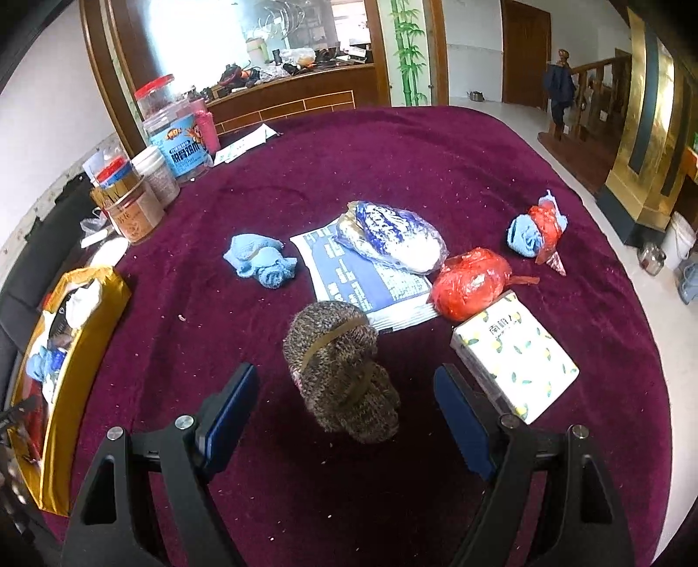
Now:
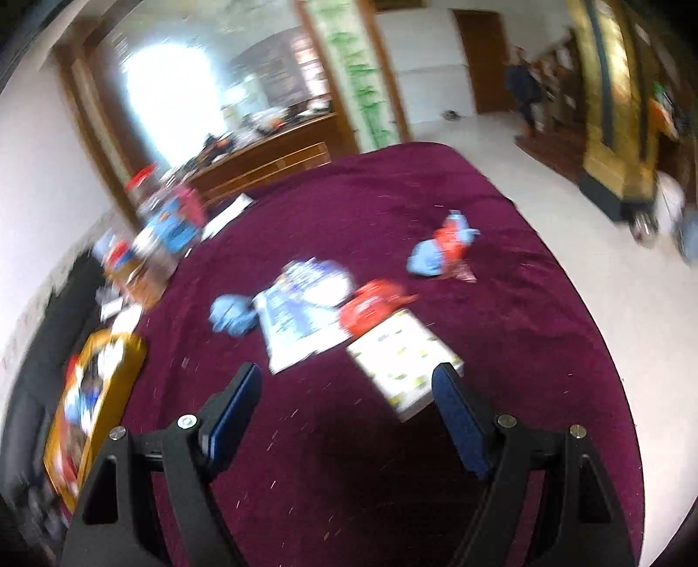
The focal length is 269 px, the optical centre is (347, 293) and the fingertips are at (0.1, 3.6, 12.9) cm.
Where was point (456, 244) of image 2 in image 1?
[555, 228]
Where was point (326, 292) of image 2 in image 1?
[417, 253]
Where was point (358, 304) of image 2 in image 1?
[471, 277]
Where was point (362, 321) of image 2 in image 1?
[474, 300]
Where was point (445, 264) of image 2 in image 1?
[542, 247]
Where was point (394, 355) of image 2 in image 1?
[518, 351]
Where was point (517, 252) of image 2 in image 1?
[600, 253]
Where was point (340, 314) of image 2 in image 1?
[443, 285]
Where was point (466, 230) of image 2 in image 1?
[560, 215]
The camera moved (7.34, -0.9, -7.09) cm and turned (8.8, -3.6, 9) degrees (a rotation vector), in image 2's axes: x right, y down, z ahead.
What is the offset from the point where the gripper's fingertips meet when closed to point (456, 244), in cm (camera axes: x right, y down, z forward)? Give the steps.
Same point in image 1: (555, 228)
Lens distortion: too large to triangulate
Depth by eye ≈ 24.0 cm
Right of the camera ≈ 10.5 cm
Down from the camera ≈ -4.7 cm
Offset = (right, down, depth) - fingertips = (10.5, -4.7, 24.0) - (0.1, 3.6, 12.9) = (10.4, -8.3, 11.1) cm
Between the fingers? no
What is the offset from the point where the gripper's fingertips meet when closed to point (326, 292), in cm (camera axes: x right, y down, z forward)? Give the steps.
Same point in image 1: (417, 253)
Lens distortion: small
With the camera's turn undone = (417, 253) rotated by (-8.8, 3.6, -9) degrees = (430, 282)
Shift in x = 430 - 326 = 104 px
Pixels from centre = 430 - 347 = 83 px
Depth = (focal length * move right - pixels from centre * move ahead) / shift = (269 * 7.34 - 83 * (-7.09)) / 104 = (1974.46 - (-588.47)) / 104 = 2562.93 / 104 = 24.6 cm
Right of the camera = (x - centre x) * depth / focal length = (326 - 347) * 24.6 / 269 = -1.9 cm
Down from the camera = (y - centre y) * depth / focal length = (292 - 293) * 24.6 / 269 = -0.1 cm
Offset = (right, down, depth) - fingertips = (-1.9, -0.1, 24.6) - (0.1, 3.6, 12.9) = (-2.0, -3.7, 11.7) cm
Between the fingers? no
